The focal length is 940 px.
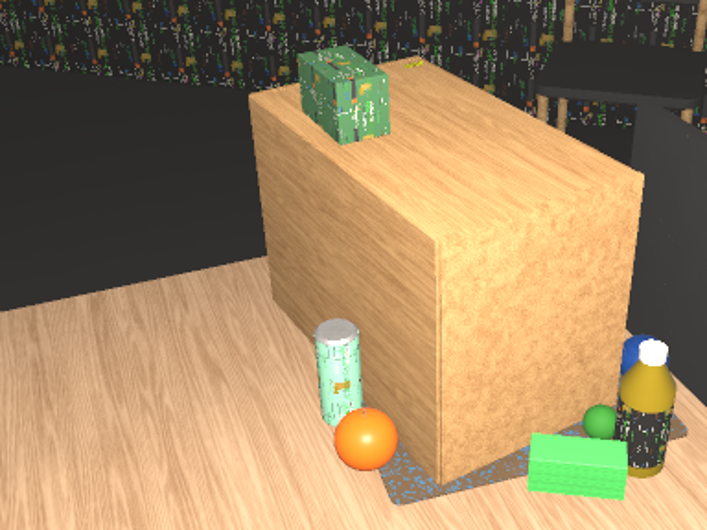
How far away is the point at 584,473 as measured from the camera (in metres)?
1.026

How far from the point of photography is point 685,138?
153.2cm

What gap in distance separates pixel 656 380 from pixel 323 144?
18.32 inches

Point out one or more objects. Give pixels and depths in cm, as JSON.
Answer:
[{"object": "block", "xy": [577, 466], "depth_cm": 102.3}, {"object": "can", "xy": [337, 368], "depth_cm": 111.7}, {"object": "ball", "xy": [599, 422], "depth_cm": 109.5}, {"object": "bottle", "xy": [647, 411], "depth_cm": 101.2}]

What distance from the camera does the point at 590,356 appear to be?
1.103 metres

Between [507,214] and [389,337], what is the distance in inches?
8.63

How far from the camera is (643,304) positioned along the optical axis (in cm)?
176.4

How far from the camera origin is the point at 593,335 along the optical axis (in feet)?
3.574

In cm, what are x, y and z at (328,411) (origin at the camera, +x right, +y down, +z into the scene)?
(-3.0, 18.0, 115.8)

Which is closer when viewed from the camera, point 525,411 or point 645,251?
point 525,411

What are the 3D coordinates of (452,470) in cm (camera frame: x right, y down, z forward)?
(11.3, 23.6, 107.1)

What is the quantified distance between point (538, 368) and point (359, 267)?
0.776 feet

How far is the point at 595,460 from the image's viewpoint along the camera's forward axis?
3.355ft

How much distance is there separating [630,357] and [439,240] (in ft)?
1.319

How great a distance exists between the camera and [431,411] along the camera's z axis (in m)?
1.032

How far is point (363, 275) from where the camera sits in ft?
3.575
